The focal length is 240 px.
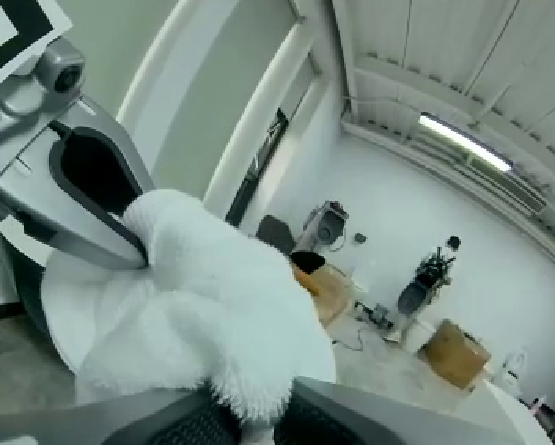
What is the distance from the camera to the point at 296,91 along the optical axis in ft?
8.102

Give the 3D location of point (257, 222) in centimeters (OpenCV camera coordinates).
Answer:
(-23.4, -0.4, 272.7)

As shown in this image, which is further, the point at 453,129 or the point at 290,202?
the point at 290,202

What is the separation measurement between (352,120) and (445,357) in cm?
364.5

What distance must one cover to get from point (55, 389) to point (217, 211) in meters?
1.626

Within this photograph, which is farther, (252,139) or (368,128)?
(368,128)

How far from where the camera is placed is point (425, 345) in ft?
9.935

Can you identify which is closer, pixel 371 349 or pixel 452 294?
pixel 371 349

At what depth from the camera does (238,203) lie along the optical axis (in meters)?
2.724

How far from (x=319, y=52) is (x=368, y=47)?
53.6cm

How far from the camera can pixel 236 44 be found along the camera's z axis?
144.6cm

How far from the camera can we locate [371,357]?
2106 millimetres

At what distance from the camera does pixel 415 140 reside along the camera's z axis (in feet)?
10.426

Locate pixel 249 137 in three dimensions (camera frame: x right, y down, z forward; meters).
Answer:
(-0.223, -0.696, 1.905)

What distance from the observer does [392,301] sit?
11.096 feet

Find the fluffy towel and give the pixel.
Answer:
(206, 299)

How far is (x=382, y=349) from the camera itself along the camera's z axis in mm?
2413

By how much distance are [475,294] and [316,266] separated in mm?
2969
